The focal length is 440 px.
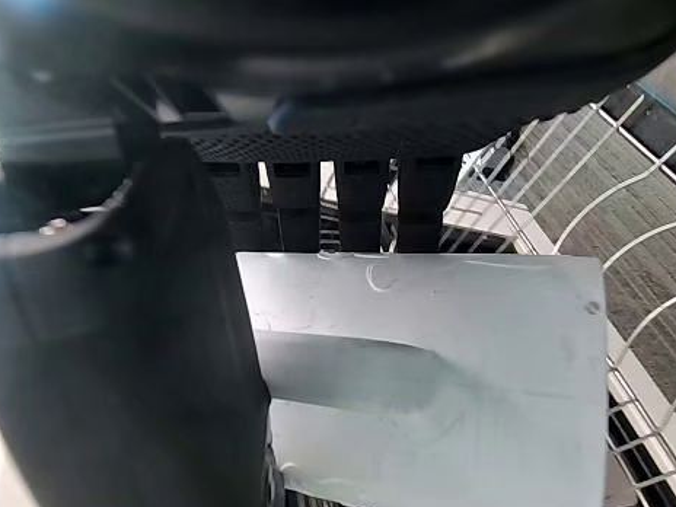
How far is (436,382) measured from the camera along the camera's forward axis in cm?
8.6

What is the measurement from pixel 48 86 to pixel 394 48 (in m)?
0.04

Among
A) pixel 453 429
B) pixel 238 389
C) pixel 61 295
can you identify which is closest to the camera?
pixel 61 295

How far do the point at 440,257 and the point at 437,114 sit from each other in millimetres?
42

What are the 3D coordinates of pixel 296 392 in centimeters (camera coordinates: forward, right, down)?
(8.7, -0.9, 2.8)

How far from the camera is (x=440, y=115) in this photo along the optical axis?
0.207ft

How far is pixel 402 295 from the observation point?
0.10 m

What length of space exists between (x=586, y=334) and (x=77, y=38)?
0.293 feet

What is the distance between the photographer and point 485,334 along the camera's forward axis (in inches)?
3.44

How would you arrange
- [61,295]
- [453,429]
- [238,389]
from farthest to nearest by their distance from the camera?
[453,429], [238,389], [61,295]

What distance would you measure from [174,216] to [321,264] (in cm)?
6.1

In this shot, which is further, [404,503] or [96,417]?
[404,503]

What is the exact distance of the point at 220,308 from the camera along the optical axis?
2.24 inches

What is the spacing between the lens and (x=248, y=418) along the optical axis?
6.4 centimetres

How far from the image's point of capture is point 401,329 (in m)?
0.09

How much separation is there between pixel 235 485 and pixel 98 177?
0.147 feet

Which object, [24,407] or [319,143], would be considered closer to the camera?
[24,407]

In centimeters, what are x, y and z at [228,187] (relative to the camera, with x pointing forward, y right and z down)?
(10.8, -2.7, -1.6)

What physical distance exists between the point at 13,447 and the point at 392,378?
0.06 m

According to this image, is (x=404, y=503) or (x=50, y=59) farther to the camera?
(x=404, y=503)

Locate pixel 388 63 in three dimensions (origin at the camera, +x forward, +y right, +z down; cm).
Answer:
(5.2, 0.6, -2.1)

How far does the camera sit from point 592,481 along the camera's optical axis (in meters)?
0.08

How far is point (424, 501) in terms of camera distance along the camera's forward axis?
8.5 cm
